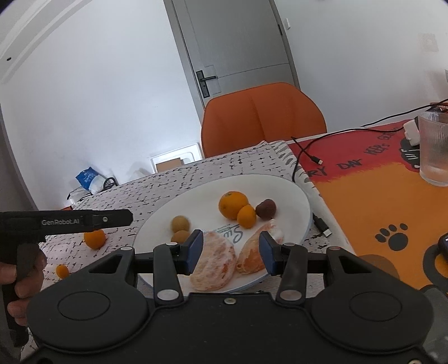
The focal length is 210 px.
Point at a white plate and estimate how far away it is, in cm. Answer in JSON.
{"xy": [297, 193], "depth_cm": 22.8}
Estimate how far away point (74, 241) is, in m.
0.331
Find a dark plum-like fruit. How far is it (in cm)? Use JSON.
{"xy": [266, 209], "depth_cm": 24.1}
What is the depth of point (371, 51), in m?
0.555
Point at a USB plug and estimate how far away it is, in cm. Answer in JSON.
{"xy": [322, 225], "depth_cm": 20.9}
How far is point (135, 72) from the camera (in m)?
1.473
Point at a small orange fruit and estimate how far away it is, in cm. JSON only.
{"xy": [247, 216], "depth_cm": 24.1}
